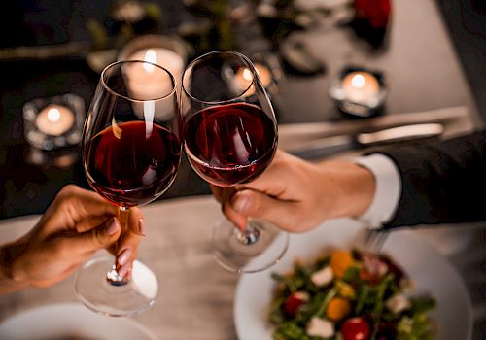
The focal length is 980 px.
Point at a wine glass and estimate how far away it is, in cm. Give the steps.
Location: (127, 170)
Opposite edges: (112, 314), (139, 61)
Size in the image = sqrt((139 - 112)**2 + (314 - 61)**2) = 254 px
Physical size ~ 20.9 cm
Depth = focal length * physical size / size in the image = 980 * 20.9 / 254 = 80.6 cm
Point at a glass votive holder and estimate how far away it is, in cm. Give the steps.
Location: (53, 121)
Opposite edges: (24, 131), (85, 112)
Size in the image = sqrt((85 - 24)**2 + (131 - 112)**2) = 64 px
Physical size ~ 7.2 cm
Depth = focal length * physical size / size in the image = 980 * 7.2 / 64 = 110.2 cm
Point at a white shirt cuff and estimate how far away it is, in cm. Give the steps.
Location: (382, 189)
Opposite edges: (381, 154), (381, 225)
Size in the image = 225 - 154 = 71 px
Physical size ~ 7.4 cm
Depth = focal length * physical size / size in the image = 980 * 7.4 / 71 = 102.1 cm
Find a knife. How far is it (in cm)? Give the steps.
Location: (367, 141)
Opposite edges: (290, 153), (443, 127)
Size in the image = sqrt((443 - 290)**2 + (153 - 127)**2) = 155 px
Physical size ~ 17.5 cm
Depth = focal length * physical size / size in the image = 980 * 17.5 / 155 = 110.6 cm
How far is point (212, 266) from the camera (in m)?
1.000
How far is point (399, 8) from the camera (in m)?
1.259
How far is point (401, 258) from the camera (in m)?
0.994
